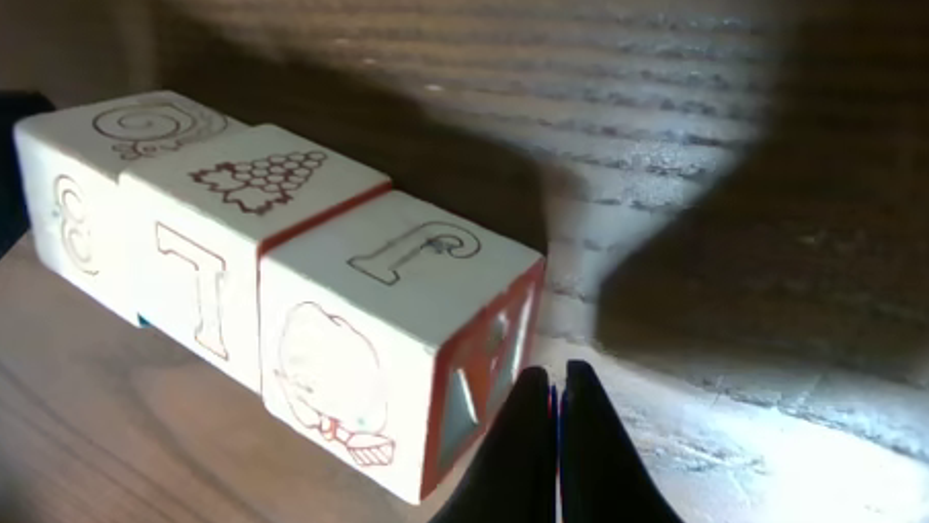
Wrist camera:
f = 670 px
To reach the apple-marked block seen at (81, 142), the hand has to go left.
From the lens, the apple-marked block seen at (81, 142) is about 11.0 cm away.
From the hand camera's perspective, the apple-marked block seen at (81, 142) is offset from the gripper centerline by 3.1 cm up.
